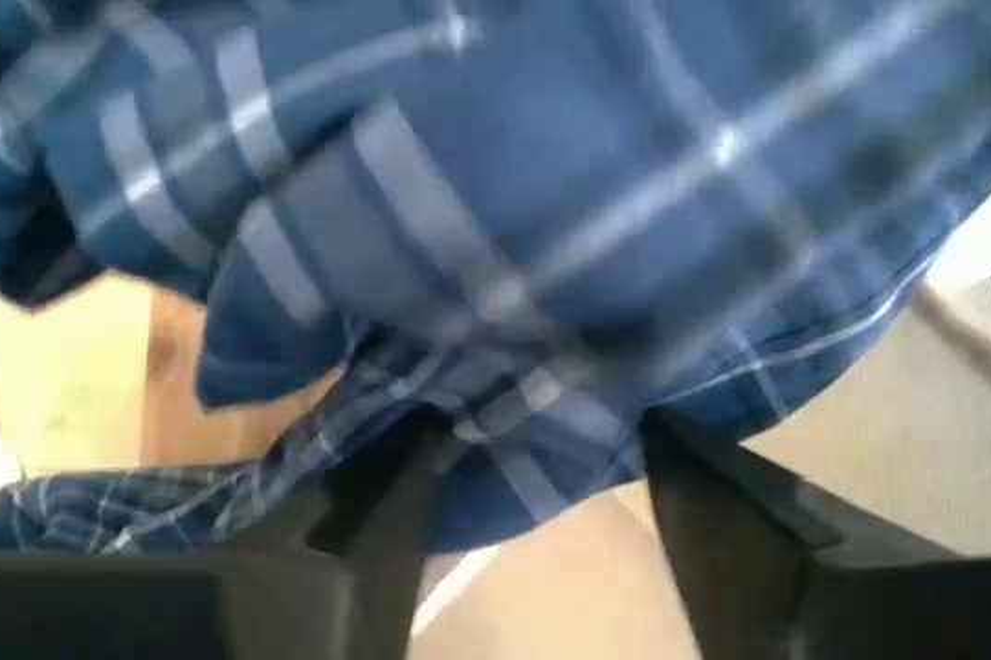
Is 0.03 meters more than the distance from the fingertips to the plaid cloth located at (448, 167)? No.
